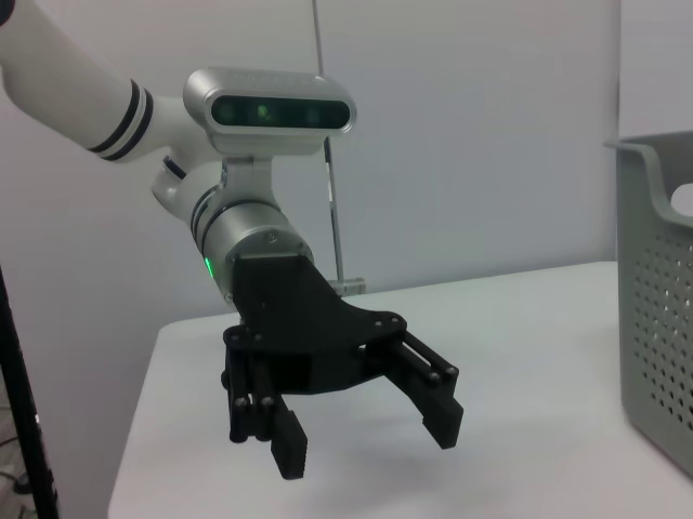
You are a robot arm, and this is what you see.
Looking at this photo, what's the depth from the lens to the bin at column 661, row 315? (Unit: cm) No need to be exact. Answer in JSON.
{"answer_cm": 40}
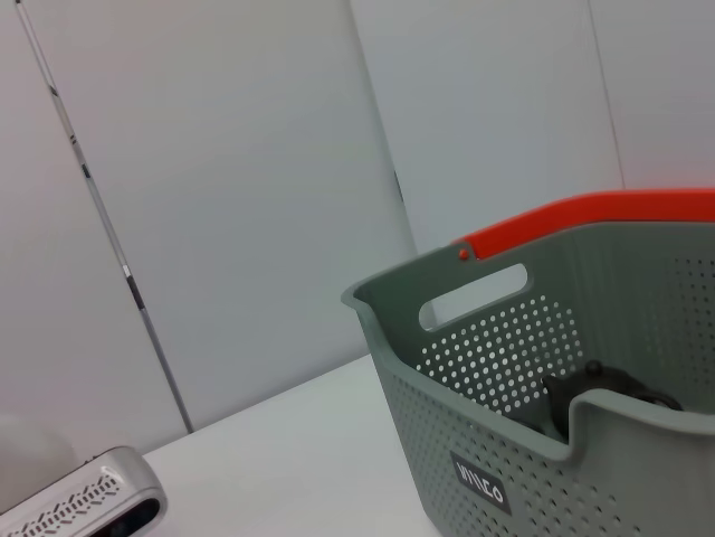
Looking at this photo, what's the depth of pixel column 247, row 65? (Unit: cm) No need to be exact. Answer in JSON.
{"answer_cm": 85}
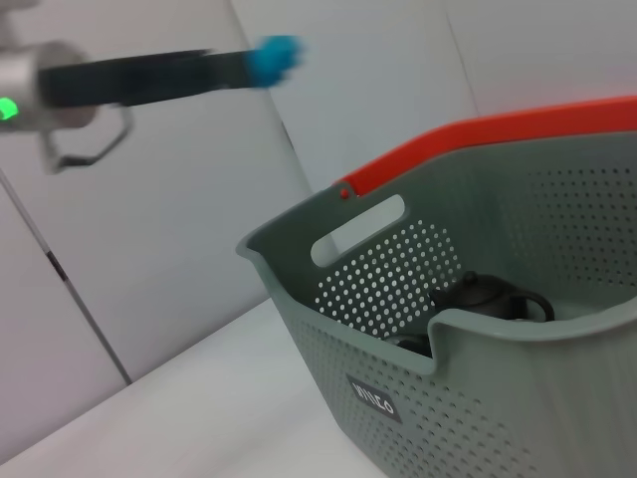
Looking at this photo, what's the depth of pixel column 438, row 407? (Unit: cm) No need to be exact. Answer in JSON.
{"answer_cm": 32}
